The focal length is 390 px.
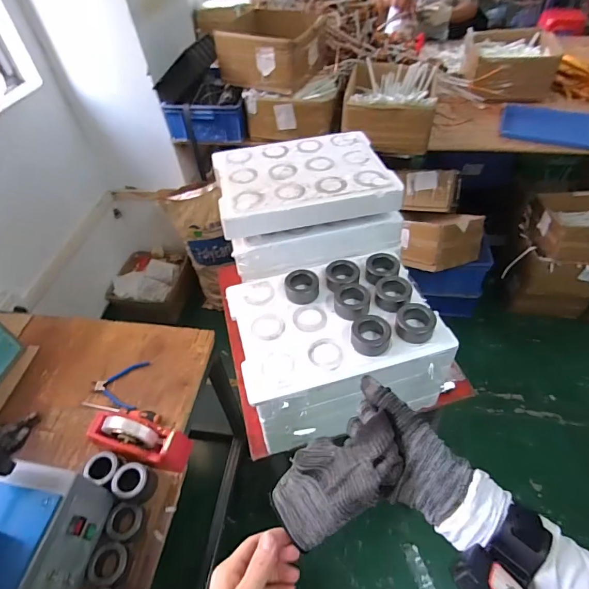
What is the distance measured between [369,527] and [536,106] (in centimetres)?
168.8

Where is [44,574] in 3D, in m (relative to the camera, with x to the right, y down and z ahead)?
(-0.394, 0.440, 0.614)

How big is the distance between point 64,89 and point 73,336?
1019 millimetres

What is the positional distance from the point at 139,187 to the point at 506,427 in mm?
1837

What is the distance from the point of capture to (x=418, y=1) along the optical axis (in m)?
2.012

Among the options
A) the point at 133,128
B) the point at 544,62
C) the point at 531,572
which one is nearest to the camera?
the point at 531,572

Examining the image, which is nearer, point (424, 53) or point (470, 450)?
point (470, 450)

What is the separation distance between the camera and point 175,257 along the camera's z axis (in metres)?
2.013

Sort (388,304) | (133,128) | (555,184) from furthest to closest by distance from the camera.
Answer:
1. (555,184)
2. (133,128)
3. (388,304)

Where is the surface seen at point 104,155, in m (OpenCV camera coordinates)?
(-0.834, -0.611, 1.714)

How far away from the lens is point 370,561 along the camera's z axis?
49.68 inches

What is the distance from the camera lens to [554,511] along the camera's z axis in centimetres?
134.7

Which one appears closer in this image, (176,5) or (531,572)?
(531,572)

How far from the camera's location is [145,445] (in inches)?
32.17

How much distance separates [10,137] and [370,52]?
134.0cm

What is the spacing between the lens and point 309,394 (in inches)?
26.23

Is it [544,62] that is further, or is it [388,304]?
[544,62]

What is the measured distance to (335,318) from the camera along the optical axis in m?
0.752

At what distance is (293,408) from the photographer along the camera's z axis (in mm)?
663

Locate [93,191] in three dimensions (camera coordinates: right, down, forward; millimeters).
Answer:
(-882, -451, 1715)

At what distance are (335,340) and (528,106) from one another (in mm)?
1486

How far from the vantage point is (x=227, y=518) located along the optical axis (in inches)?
52.91

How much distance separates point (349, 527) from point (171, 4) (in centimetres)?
197.8
